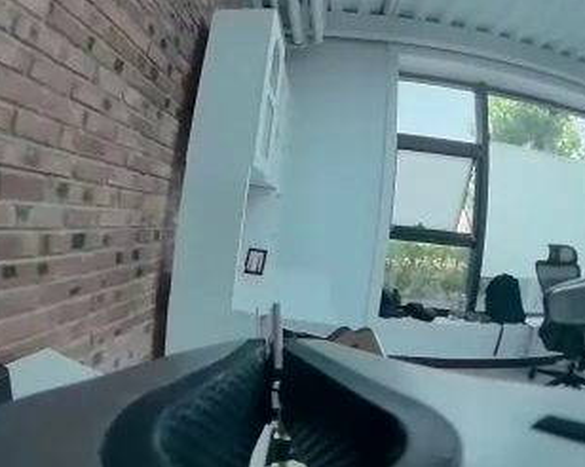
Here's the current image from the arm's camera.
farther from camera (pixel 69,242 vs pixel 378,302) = Pixel 378,302
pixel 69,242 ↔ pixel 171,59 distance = 703 mm
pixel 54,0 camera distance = 345 mm
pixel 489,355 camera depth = 2201 mm
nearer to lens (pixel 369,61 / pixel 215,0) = Pixel 215,0
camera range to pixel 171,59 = 837 mm
